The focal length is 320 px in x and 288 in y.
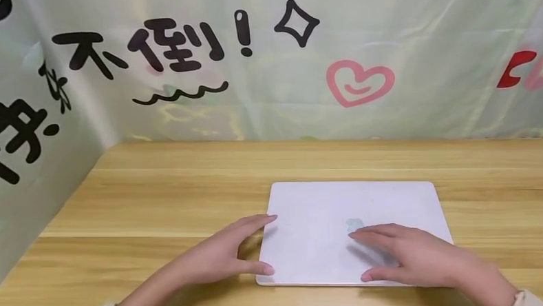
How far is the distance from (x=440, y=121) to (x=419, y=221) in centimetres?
25.9

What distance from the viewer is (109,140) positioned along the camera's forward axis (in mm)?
781

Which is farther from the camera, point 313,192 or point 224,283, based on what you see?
point 313,192

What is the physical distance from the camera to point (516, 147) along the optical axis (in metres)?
0.613

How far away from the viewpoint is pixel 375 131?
0.673 meters

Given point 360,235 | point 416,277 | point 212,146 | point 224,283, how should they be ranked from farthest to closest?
point 212,146 → point 224,283 → point 360,235 → point 416,277

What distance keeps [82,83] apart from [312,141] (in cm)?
45.6

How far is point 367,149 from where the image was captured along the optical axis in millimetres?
673

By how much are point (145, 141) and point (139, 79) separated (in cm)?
19.8

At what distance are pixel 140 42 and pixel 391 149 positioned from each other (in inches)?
20.31

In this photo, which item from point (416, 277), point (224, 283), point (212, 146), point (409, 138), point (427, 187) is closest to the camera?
point (416, 277)

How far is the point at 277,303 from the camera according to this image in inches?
17.86

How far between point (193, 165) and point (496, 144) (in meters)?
0.646

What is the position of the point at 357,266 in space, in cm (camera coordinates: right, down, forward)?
(13.0, 18.8, 46.8)

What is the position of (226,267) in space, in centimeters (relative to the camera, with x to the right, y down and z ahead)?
(-5.7, 16.6, 43.4)

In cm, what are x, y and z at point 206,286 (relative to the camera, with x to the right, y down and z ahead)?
(-9.2, 21.6, 48.9)

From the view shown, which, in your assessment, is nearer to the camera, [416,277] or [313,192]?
[416,277]

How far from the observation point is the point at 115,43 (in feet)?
1.917

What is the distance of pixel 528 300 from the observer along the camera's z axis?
1.001 ft

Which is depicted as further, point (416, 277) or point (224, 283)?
point (224, 283)

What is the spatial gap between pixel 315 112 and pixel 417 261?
382 millimetres

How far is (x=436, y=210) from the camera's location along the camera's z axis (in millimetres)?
516

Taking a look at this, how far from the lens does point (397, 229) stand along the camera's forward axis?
0.421 m
